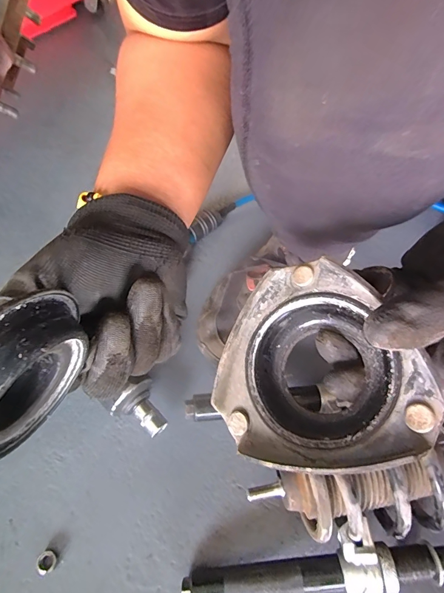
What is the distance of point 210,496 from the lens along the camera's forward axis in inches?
16.91

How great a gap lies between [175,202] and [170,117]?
0.216 ft

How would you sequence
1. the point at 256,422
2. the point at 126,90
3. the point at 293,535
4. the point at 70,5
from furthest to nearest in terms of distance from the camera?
the point at 70,5
the point at 293,535
the point at 126,90
the point at 256,422

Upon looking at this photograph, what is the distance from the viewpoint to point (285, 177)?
0.689 feet

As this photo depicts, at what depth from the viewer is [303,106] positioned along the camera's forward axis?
157 mm

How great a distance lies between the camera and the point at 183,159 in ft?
0.87

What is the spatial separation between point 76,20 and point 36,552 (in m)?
1.04

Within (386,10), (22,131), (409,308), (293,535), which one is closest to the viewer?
(386,10)

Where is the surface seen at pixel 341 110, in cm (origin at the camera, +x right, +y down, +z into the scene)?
(5.0, -7.8, 15.1)

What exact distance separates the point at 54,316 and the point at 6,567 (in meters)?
0.39

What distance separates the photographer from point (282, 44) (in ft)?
0.47

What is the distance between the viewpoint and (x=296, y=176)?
0.670 ft

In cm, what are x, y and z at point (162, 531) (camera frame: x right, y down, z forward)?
(-6.8, 26.6, 41.0)

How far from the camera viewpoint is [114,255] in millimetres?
207

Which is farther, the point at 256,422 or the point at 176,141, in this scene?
the point at 176,141

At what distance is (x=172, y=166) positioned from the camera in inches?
10.12

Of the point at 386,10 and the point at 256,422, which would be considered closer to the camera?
the point at 386,10

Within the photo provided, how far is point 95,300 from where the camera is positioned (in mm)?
205

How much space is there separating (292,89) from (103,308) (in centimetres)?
14.8

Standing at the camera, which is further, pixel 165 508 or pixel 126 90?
pixel 165 508

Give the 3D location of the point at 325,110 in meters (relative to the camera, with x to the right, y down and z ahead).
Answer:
(0.044, -0.079, 0.154)

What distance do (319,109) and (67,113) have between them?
72.1 centimetres

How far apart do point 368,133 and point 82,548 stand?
0.47m
